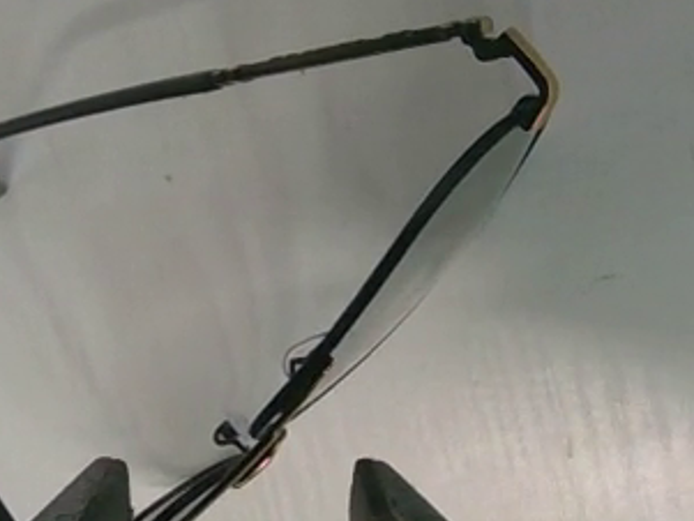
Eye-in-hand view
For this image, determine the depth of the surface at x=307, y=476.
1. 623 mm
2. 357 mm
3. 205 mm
3.
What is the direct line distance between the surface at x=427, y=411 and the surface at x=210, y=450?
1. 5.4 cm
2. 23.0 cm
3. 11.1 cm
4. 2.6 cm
1.
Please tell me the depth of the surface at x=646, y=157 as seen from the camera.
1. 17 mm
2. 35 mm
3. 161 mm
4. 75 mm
3.
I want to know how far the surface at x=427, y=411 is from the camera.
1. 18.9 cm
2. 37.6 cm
1.
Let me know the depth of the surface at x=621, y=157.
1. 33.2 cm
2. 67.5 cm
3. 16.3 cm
3.
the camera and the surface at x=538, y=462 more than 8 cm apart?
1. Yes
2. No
1.
